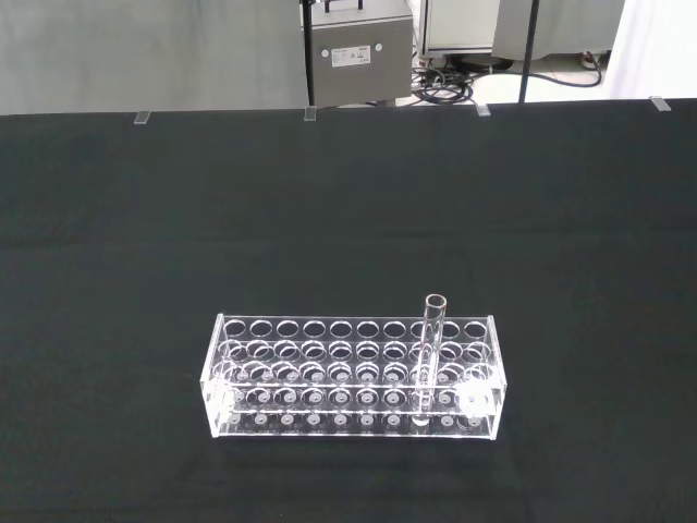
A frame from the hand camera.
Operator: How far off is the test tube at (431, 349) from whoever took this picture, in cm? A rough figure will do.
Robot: 54 cm
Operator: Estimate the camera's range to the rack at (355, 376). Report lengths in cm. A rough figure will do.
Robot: 56 cm
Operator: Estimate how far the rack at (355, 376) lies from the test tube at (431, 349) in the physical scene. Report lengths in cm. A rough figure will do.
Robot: 7 cm
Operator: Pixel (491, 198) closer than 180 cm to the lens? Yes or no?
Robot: yes
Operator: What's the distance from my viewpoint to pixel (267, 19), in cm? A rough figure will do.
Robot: 173 cm
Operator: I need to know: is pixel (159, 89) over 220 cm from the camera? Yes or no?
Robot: no
